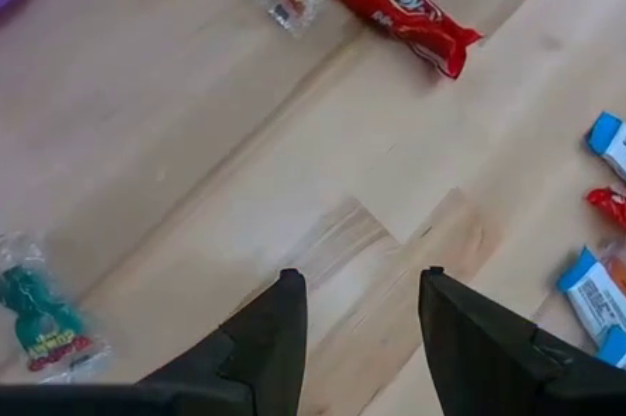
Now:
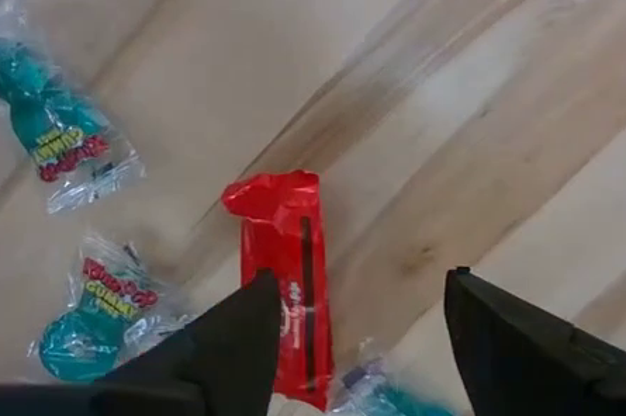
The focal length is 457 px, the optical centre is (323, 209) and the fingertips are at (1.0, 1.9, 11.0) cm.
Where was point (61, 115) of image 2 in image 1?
[58, 321]
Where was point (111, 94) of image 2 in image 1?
[98, 304]
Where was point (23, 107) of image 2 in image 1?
[28, 315]
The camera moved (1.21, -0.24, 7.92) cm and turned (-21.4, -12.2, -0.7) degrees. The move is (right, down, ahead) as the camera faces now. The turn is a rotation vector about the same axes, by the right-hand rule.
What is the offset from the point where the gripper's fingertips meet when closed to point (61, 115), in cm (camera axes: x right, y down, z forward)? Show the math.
Same point in image 1: (58, 321)
Lens distortion: small
Corrected for the turn = (58, 321) rotated by (21.4, 12.2, 0.7) degrees = (179, 143)
Shift in x = 179 - 61 = 118 px
Pixels from centre = 179 - 323 = -144 px
Depth = (focal length * move right - pixels from centre * move ahead) / shift = (457 * 1.21 - (-144) * 7.92) / 118 = (552.97 - (-1140.48)) / 118 = 1693.45 / 118 = 14.4 cm
Right of the camera = (x - centre x) * depth / focal length = (61 - 323) * 14.4 / 457 = -8.3 cm
Down from the camera = (y - centre y) * depth / focal length = (115 - 209) * 14.4 / 457 = -3.0 cm
Offset = (right, down, depth) - fingertips = (-8.3, -3.0, 14.4) - (1.0, 1.9, 11.0) = (-9.3, -4.9, 3.4) cm
If I closed now, would that point be between the fingertips? no
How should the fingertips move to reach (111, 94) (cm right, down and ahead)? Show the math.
Same point in image 1: (98, 304)
Lens distortion: small
Corrected for the turn = (98, 304) rotated by (21.4, 12.2, 0.7) degrees = (211, 128)
Shift in x = 211 - 111 = 100 px
Pixels from centre = 211 - 323 = -112 px
Depth = (focal length * move right - pixels from centre * move ahead) / shift = (457 * 1.21 - (-112) * 7.92) / 100 = (552.97 - (-887.04)) / 100 = 1440.01 / 100 = 14.4 cm
Right of the camera = (x - centre x) * depth / focal length = (111 - 323) * 14.4 / 457 = -6.7 cm
Down from the camera = (y - centre y) * depth / focal length = (94 - 209) * 14.4 / 457 = -3.6 cm
Offset = (right, down, depth) - fingertips = (-6.7, -3.6, 14.4) - (1.0, 1.9, 11.0) = (-7.7, -5.5, 3.4) cm
If I closed now, would that point be between the fingertips? no
